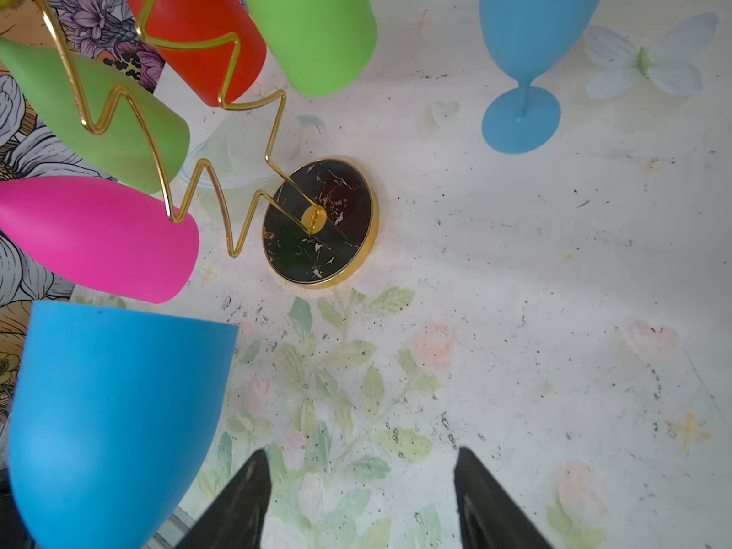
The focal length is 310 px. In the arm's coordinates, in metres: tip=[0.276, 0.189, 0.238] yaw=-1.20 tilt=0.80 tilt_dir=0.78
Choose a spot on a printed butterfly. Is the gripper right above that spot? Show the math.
Printed butterfly: at (661, 63)
Going straight down, the gripper lands at: (446, 403)
Gap right in the picture ≈ 0.219 m
Gap up in the picture ≈ 0.293 m
Picture right, in the arm's axes = (cos(yaw), sin(yaw)) = (cos(-1.20), sin(-1.20)) = (0.362, -0.932)
Picture up, in the arm's axes = (-sin(yaw), cos(yaw)) = (0.932, 0.362)
Move = gap right * picture right + gap up * picture up = 0.219 * (0.362, -0.932) + 0.293 * (0.932, 0.362) = (0.352, -0.098) m
Goal = tip + move = (0.276, 0.189) + (0.352, -0.098) = (0.628, 0.091) m
Distance to move = sqrt(0.352^2 + (-0.098)^2) = 0.365 m
Lined up (within 0.02 m)? 0.365 >= 0.02, so no
